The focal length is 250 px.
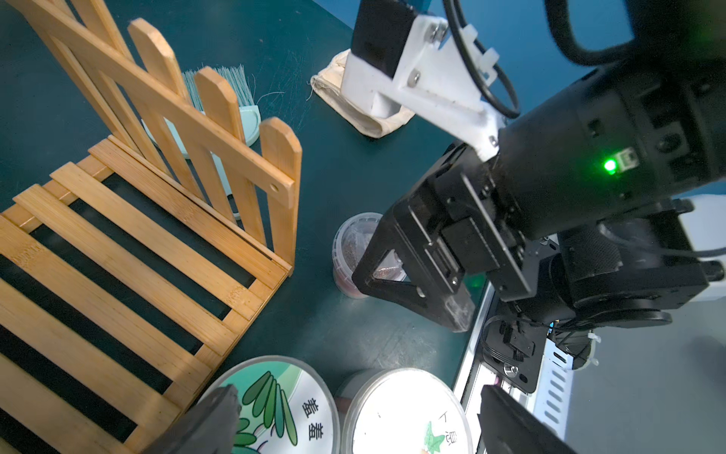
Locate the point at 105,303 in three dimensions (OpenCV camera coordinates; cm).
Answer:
(-19.3, 4.1, 19.5)

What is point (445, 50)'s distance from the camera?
111 millimetres

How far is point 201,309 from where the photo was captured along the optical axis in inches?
8.22

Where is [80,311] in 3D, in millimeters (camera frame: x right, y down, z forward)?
(-207, 45, 190)

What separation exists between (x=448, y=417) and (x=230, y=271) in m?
0.207

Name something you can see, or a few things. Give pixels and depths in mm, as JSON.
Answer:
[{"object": "cup", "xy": [352, 252], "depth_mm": 208}]

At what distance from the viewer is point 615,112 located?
90mm

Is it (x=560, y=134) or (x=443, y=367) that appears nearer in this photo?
(x=560, y=134)

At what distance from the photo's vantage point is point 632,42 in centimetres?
8.3

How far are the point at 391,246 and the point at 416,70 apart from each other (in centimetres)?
7.9

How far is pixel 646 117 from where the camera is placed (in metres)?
0.086

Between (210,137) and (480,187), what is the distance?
13.4 cm

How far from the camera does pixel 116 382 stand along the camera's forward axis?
18.0cm

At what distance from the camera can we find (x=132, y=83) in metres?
0.133

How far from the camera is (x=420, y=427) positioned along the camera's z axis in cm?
15.9

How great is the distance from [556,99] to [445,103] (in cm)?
4.4

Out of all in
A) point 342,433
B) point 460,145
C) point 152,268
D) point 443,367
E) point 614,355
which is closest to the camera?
point 460,145

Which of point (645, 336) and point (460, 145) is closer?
point (460, 145)
